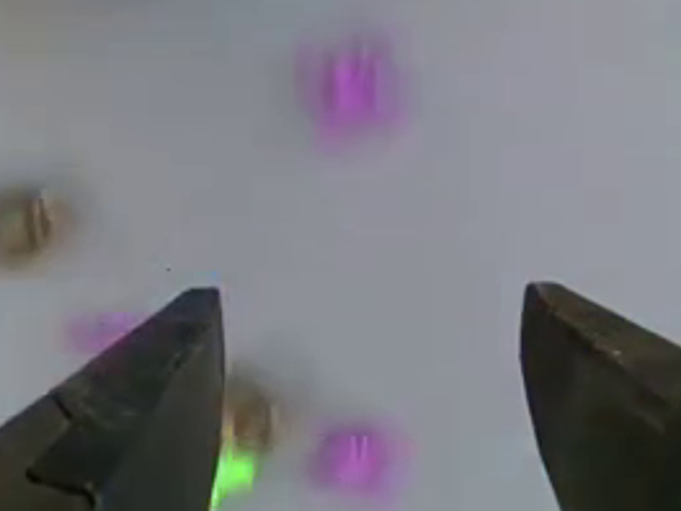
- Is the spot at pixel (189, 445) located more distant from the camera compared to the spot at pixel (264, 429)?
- no
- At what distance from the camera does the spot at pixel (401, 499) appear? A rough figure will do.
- approx. 25 cm
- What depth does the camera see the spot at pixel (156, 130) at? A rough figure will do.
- approx. 22 cm
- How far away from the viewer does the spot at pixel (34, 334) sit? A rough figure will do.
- approx. 23 cm
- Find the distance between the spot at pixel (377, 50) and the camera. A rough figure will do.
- approx. 22 cm
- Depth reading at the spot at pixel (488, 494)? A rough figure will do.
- approx. 25 cm
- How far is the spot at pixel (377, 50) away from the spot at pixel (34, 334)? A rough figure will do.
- approx. 12 cm
